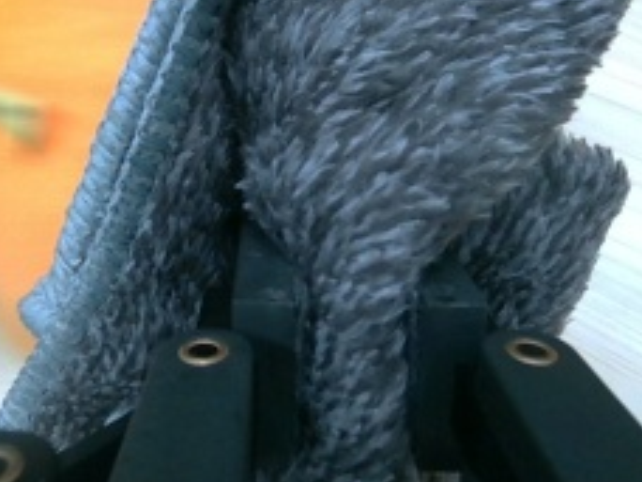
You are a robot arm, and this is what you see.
does the spot at [632, 128] sit closer to the lens than the grey cloth at [404, 116] does
no
